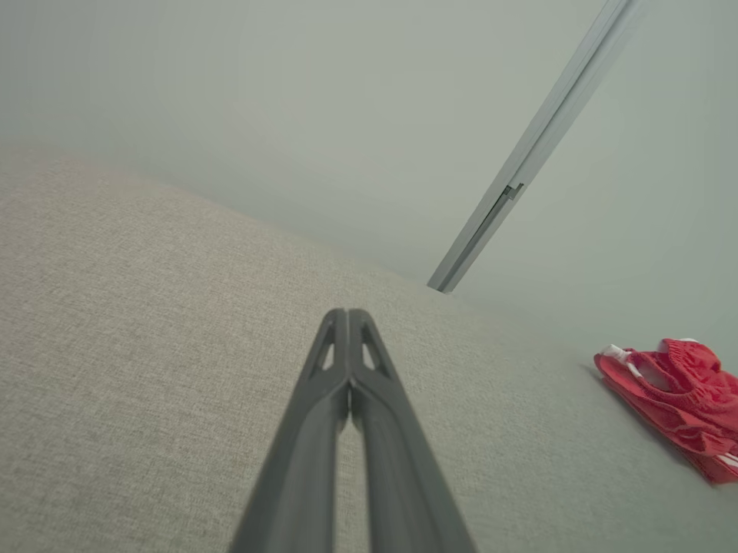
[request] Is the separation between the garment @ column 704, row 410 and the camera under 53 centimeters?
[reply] yep
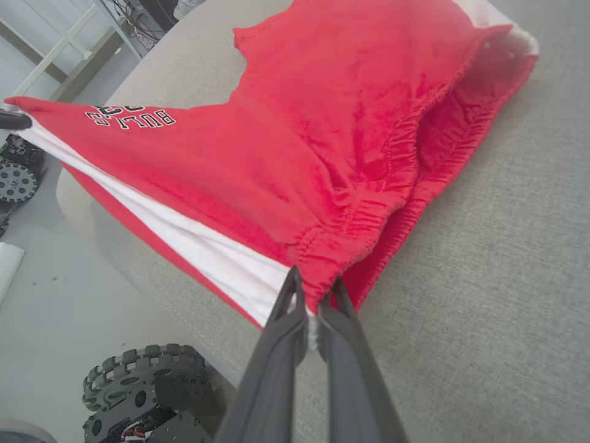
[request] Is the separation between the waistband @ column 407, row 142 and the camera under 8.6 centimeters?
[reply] nope
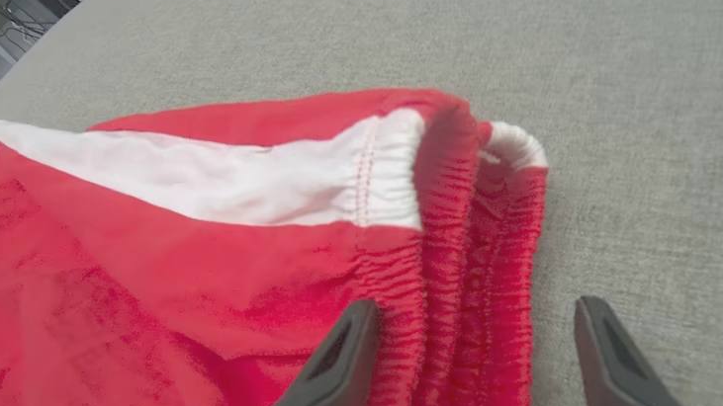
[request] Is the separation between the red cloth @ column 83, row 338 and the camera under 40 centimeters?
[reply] yep
